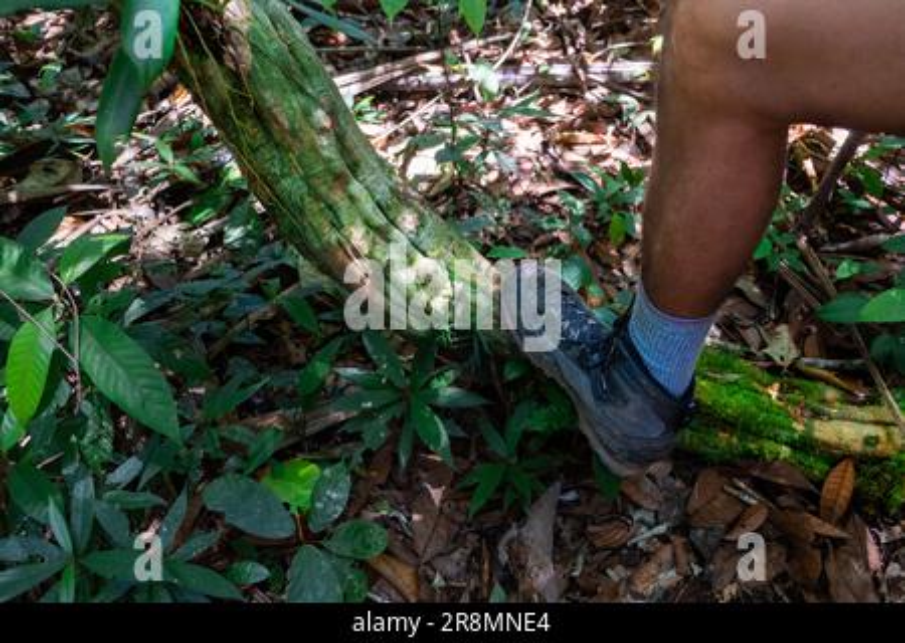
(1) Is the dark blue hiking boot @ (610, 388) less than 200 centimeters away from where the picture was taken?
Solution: yes
